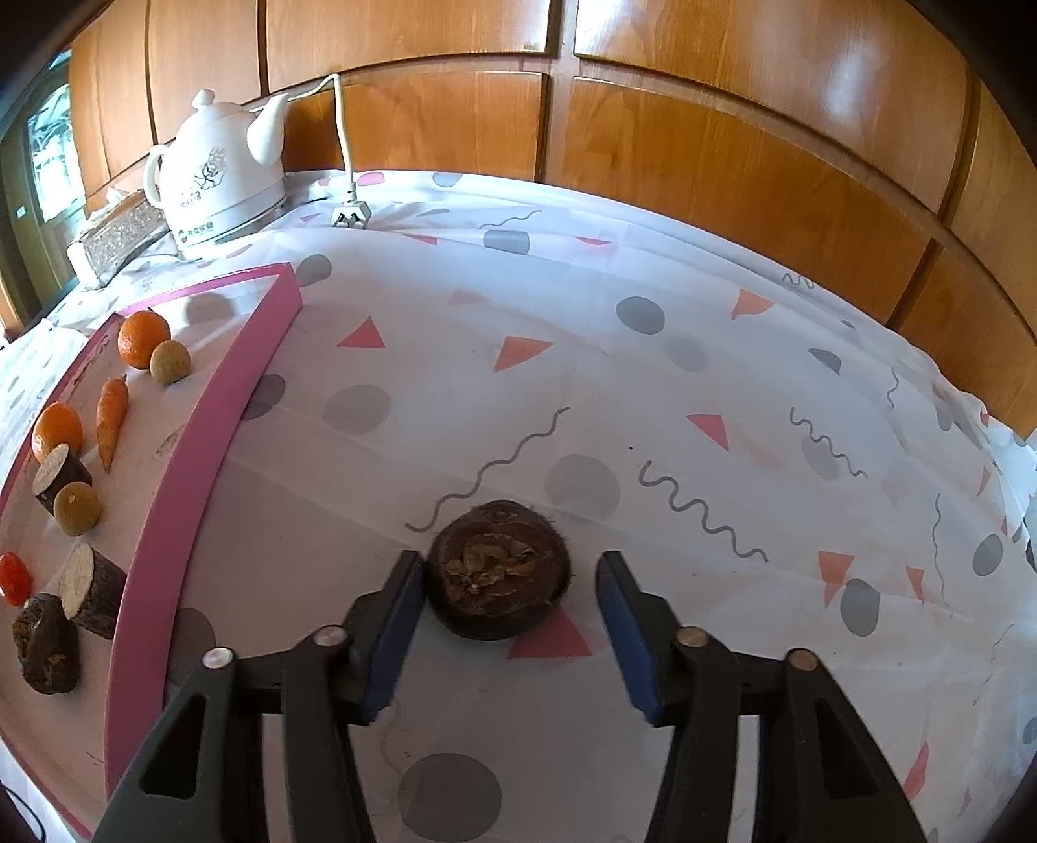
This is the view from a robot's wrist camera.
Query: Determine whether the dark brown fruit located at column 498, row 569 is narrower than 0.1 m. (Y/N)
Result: Y
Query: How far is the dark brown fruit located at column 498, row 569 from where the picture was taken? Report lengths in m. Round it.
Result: 0.11
